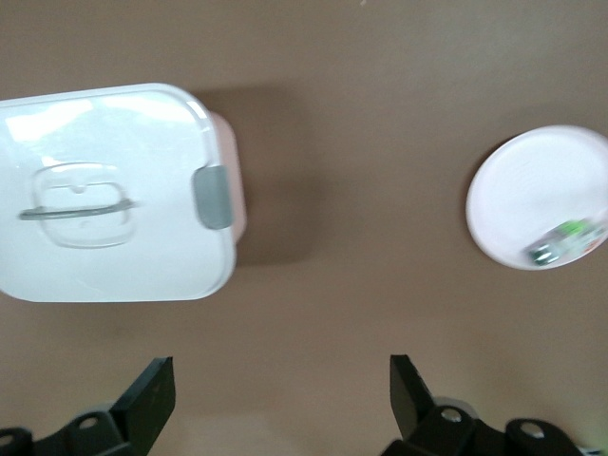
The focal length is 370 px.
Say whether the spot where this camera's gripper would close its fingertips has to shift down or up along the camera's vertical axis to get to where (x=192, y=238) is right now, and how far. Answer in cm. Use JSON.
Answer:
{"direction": "up", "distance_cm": 4.9}

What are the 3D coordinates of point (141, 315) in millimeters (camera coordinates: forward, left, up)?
(631, 285, -149)

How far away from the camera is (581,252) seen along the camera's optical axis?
0.466 m

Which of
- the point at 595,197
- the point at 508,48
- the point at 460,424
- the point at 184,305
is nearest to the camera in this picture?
the point at 460,424

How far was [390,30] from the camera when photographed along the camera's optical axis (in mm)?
453

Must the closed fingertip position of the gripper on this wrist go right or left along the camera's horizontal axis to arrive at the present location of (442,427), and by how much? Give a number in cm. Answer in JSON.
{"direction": "right", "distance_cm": 4.8}

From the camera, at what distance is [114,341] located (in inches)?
25.90

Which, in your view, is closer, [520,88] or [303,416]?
[520,88]

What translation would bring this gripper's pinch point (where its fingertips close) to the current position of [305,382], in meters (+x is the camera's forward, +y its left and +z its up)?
(0.459, -0.010, -0.200)

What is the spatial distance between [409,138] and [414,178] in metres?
0.054

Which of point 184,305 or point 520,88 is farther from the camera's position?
point 184,305

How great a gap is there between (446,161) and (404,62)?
0.452 ft

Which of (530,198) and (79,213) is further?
(530,198)

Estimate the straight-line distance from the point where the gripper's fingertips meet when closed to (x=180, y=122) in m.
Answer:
0.293

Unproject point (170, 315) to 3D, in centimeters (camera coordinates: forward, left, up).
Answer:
(62.4, 23.1, -14.7)

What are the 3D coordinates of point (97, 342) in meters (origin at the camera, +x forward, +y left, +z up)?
(0.664, 0.380, -0.206)

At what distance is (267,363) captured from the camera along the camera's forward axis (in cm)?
62.3

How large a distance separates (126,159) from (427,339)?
48.4 centimetres

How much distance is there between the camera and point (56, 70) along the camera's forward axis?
528 millimetres

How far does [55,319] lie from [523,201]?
2.601ft

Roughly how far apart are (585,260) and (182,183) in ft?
1.742

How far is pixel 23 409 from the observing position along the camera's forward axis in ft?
2.448

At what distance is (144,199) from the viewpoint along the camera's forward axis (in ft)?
1.312

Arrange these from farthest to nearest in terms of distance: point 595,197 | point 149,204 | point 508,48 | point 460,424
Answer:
1. point 595,197
2. point 508,48
3. point 149,204
4. point 460,424

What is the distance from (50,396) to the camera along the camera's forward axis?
0.724 m

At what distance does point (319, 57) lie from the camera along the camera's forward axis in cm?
47.5

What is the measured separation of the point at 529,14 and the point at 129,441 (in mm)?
547
